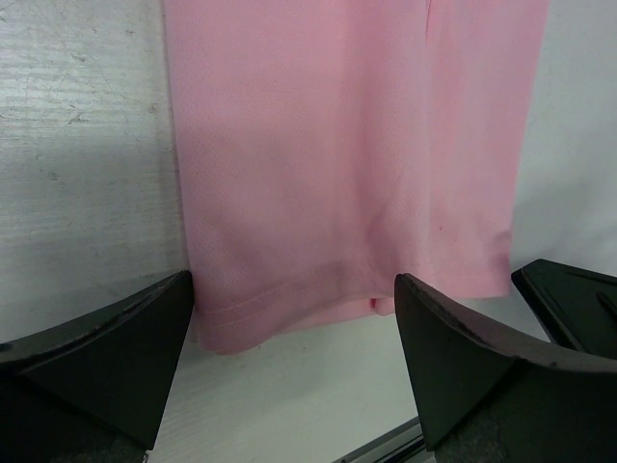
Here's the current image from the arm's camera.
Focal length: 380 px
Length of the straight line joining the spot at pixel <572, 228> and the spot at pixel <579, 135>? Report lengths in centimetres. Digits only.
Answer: 7.7
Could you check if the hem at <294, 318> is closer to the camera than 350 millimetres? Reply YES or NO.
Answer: YES
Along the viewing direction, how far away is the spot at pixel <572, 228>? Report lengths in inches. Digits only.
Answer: 12.5
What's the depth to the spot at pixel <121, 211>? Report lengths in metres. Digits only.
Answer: 0.136
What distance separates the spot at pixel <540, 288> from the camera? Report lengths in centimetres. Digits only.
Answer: 20.8
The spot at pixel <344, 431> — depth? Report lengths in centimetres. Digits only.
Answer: 22.0
